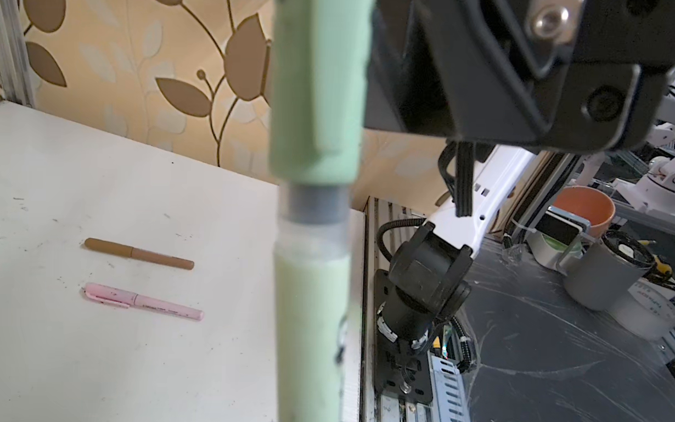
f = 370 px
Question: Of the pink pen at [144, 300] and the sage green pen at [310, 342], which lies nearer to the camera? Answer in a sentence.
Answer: The nearer one is the sage green pen.

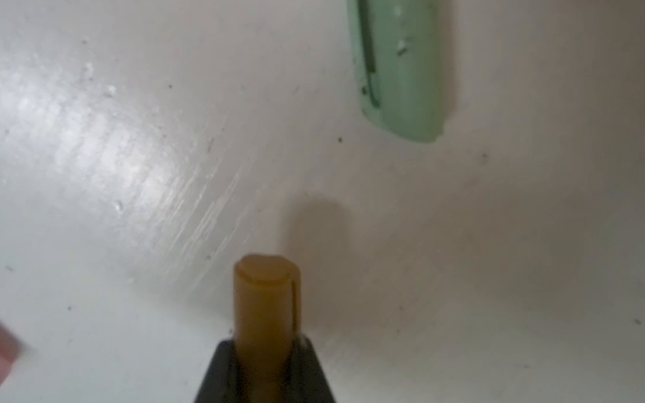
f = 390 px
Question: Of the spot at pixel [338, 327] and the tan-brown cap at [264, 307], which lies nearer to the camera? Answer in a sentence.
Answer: The nearer one is the tan-brown cap at [264, 307].

